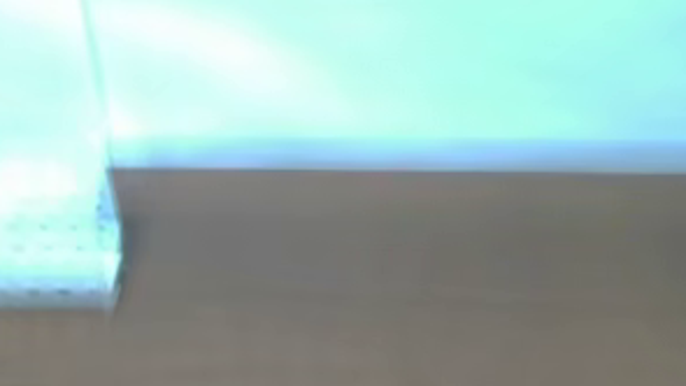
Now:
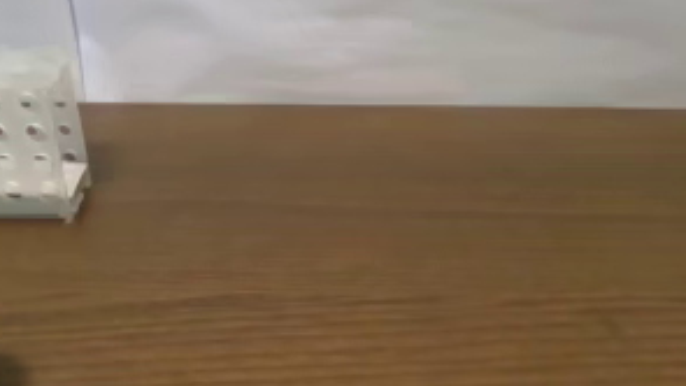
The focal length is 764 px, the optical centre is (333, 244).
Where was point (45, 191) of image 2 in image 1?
[89, 286]
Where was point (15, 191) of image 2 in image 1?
[63, 287]
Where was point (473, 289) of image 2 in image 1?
[457, 385]
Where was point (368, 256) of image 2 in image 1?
[369, 350]
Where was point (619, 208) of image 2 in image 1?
[588, 294]
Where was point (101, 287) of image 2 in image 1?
[143, 383]
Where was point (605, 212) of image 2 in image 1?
[576, 299]
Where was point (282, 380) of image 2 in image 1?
out of view
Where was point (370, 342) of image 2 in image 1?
out of view
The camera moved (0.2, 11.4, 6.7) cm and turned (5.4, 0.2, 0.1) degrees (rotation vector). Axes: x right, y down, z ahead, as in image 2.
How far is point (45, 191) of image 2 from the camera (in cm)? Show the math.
Match in image 1: (89, 286)
Lens distortion: small
Corrected for the turn = (89, 286) rotated by (-5.4, -0.2, -0.1) degrees = (84, 359)
Disparity in y = 359 − 191 = 168 px
Pixels from centre = 359 − 244 = 115 px
Depth = (focal length × move down − pixels from centre × move ahead) ÷ disparity = (764 × 11.4 − 115 × 6.7) ÷ 168 = (8709.6 − 770.5) ÷ 168 = 7939.1 ÷ 168 = 47.3 cm
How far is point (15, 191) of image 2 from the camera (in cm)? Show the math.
Match in image 1: (63, 287)
Lens distortion: small
Corrected for the turn = (63, 287) rotated by (-5.4, -0.2, -0.1) degrees = (57, 360)
Disparity in y = 360 − 191 = 169 px
Pixels from centre = 360 − 244 = 116 px
Depth = (focal length × move down − pixels from centre × move ahead) ÷ disparity = (764 × 11.4 − 116 × 6.7) ÷ 169 = (8709.6 − 777.2) ÷ 169 = 7932.4 ÷ 169 = 46.9 cm
